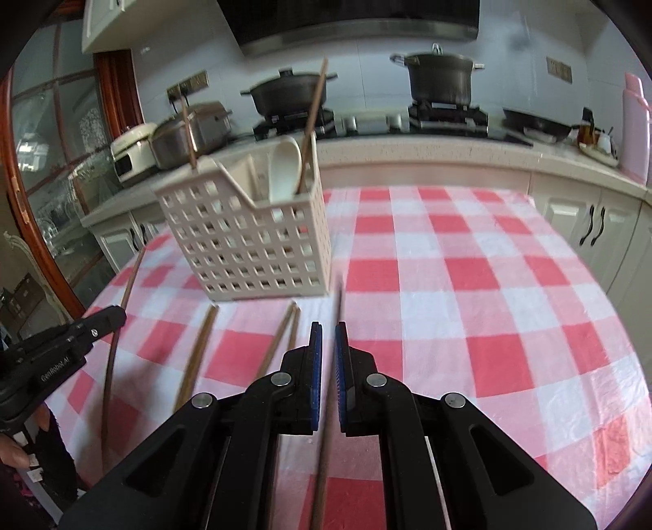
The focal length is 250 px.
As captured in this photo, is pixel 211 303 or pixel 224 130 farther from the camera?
pixel 224 130

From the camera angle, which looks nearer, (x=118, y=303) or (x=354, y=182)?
(x=118, y=303)

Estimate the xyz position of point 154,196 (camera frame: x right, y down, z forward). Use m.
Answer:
(-0.478, -0.202, 0.552)

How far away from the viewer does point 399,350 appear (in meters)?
0.191

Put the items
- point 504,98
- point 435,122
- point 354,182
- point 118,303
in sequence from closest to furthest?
point 118,303 < point 354,182 < point 435,122 < point 504,98

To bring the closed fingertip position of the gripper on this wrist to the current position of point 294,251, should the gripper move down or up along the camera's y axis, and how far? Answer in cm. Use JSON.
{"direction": "up", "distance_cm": 5.3}

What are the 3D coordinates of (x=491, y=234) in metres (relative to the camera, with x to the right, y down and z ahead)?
(0.231, -0.049, 0.298)

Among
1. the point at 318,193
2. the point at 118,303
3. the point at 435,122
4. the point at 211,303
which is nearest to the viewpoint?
the point at 318,193

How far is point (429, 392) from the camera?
0.515ft

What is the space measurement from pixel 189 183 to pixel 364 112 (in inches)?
35.78

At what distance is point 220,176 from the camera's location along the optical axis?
177mm

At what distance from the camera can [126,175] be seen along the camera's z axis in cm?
75.1

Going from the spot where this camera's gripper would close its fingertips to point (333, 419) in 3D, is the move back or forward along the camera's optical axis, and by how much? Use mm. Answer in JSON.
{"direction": "forward", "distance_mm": 25}

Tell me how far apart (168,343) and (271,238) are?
16.7cm

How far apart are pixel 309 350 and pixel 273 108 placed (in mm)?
721

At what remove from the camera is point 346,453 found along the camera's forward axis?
0.132 m

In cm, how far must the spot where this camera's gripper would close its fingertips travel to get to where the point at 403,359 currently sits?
8.8

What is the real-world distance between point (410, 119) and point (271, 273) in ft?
2.302

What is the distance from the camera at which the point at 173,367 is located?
202mm

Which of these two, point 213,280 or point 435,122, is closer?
point 213,280

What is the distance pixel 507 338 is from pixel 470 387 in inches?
2.45

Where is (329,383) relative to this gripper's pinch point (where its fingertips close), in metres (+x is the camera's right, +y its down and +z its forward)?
(0.000, 0.050, 0.049)

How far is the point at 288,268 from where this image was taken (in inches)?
9.21

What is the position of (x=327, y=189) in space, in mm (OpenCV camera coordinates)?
(-1, -166, 503)

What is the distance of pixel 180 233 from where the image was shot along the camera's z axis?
0.704 ft

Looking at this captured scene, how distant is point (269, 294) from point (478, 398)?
21.7cm

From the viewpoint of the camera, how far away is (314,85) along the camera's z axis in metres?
0.572
